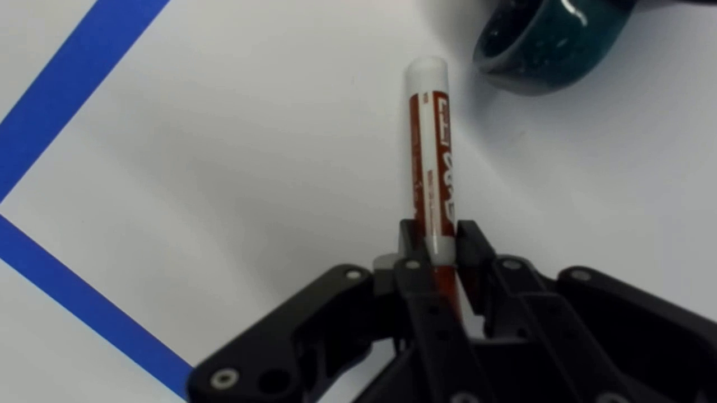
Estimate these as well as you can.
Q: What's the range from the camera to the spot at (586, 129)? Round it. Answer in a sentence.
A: The depth of the spot at (586, 129) is 20 cm.
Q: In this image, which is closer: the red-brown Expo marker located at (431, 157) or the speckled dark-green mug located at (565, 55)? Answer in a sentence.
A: Of the red-brown Expo marker located at (431, 157) and the speckled dark-green mug located at (565, 55), nearest the camera position is the speckled dark-green mug.
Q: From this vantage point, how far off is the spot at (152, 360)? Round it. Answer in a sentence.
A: Looking through the camera, the spot at (152, 360) is about 25 cm away.
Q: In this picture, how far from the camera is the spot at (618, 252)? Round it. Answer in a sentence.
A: The spot at (618, 252) is at a depth of 22 cm.
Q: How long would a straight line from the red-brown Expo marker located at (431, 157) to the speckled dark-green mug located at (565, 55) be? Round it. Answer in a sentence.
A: The red-brown Expo marker located at (431, 157) and the speckled dark-green mug located at (565, 55) sit about 6 cm from each other.
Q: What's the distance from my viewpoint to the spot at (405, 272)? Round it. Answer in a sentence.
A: The camera sees the spot at (405, 272) at a depth of 12 cm.
